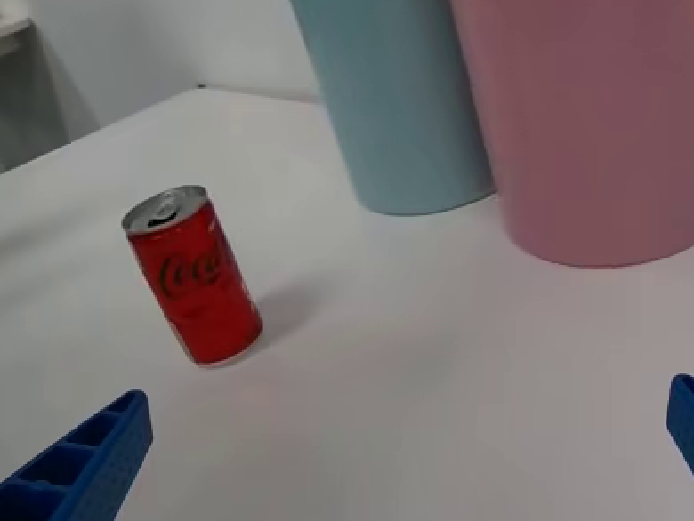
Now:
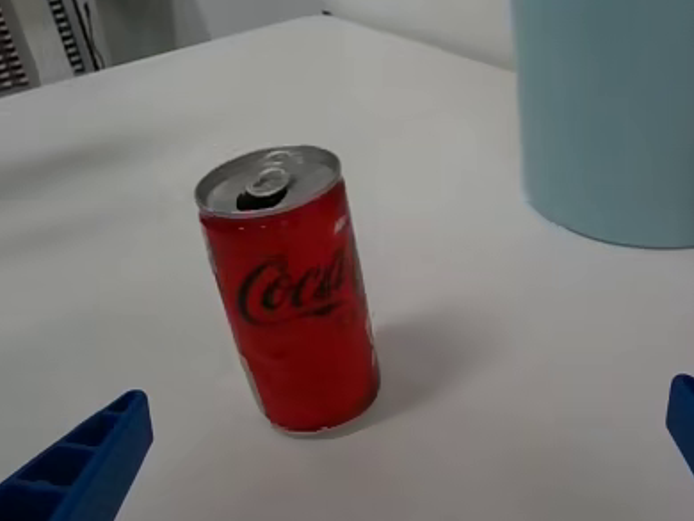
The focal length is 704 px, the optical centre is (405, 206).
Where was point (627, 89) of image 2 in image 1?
[388, 114]
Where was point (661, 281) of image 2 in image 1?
[438, 232]
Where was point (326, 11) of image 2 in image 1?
[200, 84]
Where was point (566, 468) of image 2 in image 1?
[374, 342]
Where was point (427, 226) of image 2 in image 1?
[289, 231]
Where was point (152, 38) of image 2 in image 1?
[42, 134]
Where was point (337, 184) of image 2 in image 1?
[205, 202]
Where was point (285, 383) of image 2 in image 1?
[199, 330]
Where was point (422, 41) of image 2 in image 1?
[280, 98]
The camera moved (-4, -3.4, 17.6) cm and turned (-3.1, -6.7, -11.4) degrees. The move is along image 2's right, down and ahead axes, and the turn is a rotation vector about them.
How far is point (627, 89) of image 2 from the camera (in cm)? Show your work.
Same point in image 1: (388, 114)
Lens distortion: small
With the camera's turn undone = (388, 114) rotated by (3.1, 6.7, 11.4) degrees = (493, 81)
Disparity in x = 493 - 627 = -134 px
Pixels from centre = 493 - 405 = 88 px
Depth = (focal length · move right - pixels from centre · move ahead) / disparity = (704 · (-4) - 88 · 17.6) / (-134) = (-2816 - 1548.8) / (-134) = -4364.8 / (-134) = 32.6 cm
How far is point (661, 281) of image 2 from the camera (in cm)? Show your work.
Same point in image 1: (438, 232)
Lens distortion: small
With the camera's turn undone = (438, 232) rotated by (3.1, 6.7, 11.4) degrees = (519, 209)
Disparity in x = 519 - 661 = -142 px
Pixels from centre = 519 - 405 = 114 px
Depth = (focal length · move right - pixels from centre · move ahead) / disparity = (704 · (-4) - 114 · 17.6) / (-142) = (-2816 - 2006.4) / (-142) = -4822.4 / (-142) = 34.0 cm
